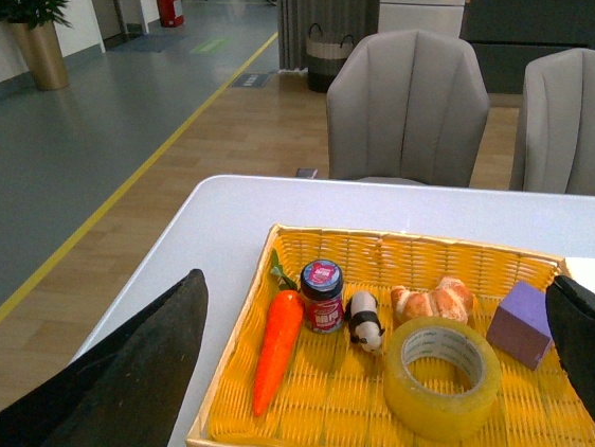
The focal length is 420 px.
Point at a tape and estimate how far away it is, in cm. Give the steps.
Location: (444, 417)
Edges: (385, 365), (497, 394)
Apparent size = sqrt((497 - 385)^2 + (394 - 365)^2) = 116 px
Real size: about 10.2 cm
Distance from the camera = focal length * real size / apparent size = 420 * 10.2 / 116 = 36.9 cm
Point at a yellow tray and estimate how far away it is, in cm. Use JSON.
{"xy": [328, 404], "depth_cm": 42.0}
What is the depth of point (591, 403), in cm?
8.3
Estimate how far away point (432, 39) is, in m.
1.087
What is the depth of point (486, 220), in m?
0.714
